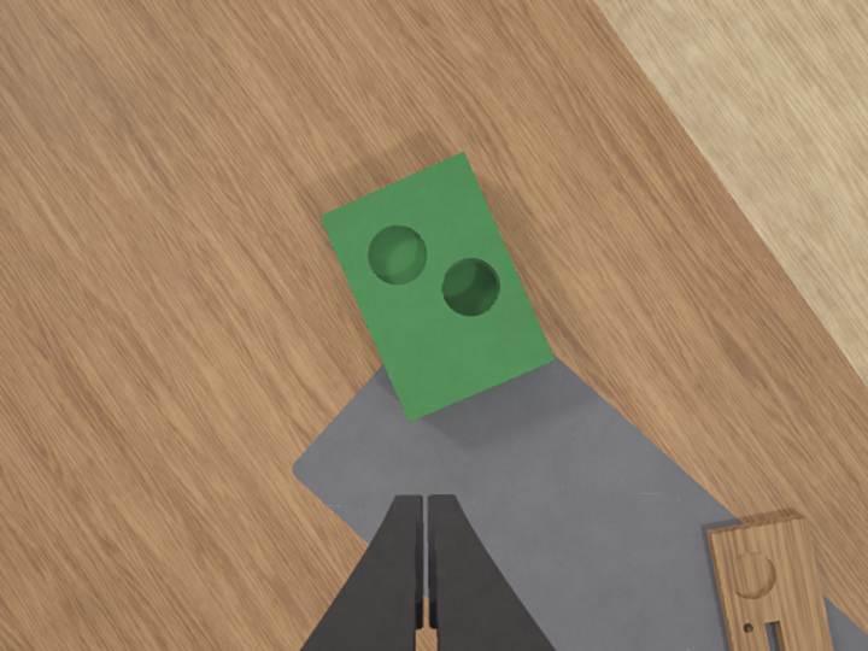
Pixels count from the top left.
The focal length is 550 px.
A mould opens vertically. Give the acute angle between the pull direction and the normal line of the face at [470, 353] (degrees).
about 0°

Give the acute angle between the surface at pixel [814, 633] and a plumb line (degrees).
about 90°

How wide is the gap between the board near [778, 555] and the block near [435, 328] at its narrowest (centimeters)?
about 17.9 cm

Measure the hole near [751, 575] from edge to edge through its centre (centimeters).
about 3.6 cm

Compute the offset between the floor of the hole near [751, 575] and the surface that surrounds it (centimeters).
about 0.4 cm

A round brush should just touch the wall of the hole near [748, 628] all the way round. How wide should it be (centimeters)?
about 0.7 cm

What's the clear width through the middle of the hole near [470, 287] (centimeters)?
about 4.1 cm

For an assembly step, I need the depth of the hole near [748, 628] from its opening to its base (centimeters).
about 0.5 cm

